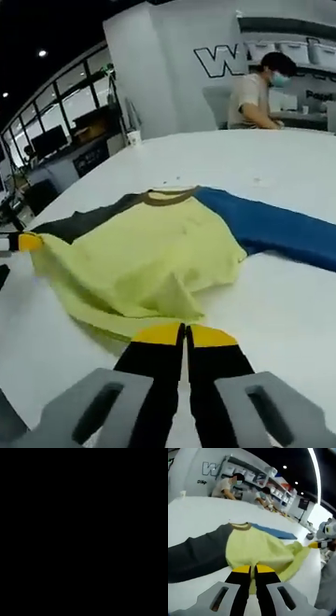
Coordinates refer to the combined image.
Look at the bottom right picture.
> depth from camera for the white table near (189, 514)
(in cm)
29.2 centimeters
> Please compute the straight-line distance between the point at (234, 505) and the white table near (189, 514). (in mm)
456 millimeters
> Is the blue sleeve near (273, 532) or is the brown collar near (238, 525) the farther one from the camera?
The blue sleeve
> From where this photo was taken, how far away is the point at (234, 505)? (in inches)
27.0 inches
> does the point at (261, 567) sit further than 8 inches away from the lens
No
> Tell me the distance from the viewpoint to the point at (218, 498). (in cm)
74.4 centimeters
